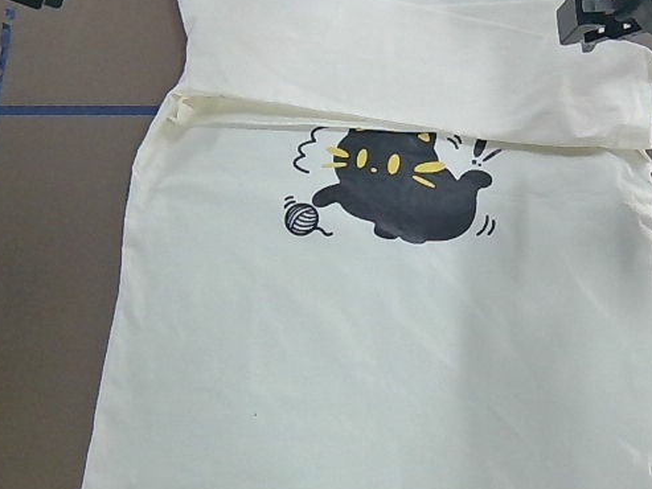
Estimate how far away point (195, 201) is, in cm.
86.1
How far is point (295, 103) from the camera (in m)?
0.890
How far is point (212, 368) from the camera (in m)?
0.805
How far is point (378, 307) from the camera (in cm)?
82.8
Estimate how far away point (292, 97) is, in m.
0.890
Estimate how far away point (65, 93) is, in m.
0.899
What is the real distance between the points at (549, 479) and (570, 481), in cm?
1.8
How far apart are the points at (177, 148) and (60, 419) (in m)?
0.267
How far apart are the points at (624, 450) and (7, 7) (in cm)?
73.7
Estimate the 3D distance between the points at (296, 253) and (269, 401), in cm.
13.7
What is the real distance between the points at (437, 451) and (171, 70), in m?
0.447
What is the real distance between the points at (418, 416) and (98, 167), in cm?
38.3
